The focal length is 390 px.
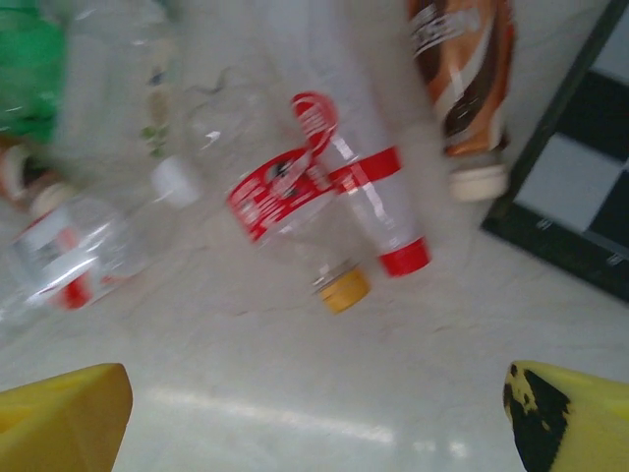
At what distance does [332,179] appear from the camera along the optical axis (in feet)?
0.744

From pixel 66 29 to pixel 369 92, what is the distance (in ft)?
0.755

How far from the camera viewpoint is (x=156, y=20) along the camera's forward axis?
0.853 ft

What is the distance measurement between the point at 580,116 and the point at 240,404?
281mm

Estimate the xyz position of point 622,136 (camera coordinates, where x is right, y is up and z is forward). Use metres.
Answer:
(0.165, 0.053, 0.202)

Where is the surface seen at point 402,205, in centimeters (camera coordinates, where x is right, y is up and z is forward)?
(5.5, 1.9, 23.0)

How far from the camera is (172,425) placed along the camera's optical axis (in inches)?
11.35

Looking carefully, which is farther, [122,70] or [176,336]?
[176,336]

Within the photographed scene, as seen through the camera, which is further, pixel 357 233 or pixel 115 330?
pixel 115 330

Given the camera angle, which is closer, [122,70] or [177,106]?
[122,70]

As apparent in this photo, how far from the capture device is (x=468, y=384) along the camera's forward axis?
0.254 metres

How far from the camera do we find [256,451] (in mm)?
278

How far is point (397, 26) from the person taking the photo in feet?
0.857

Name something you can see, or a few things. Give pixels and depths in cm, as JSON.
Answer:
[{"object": "red-capped bottle", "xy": [377, 197], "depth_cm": 22.6}, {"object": "yellow-capped bottle", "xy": [270, 201], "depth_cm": 21.3}, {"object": "green bottle", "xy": [25, 58], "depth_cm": 25.2}]

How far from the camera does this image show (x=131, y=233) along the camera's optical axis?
0.844ft

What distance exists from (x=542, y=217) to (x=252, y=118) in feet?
0.645

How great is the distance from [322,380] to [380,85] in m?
0.208

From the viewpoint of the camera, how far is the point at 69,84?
0.253 meters
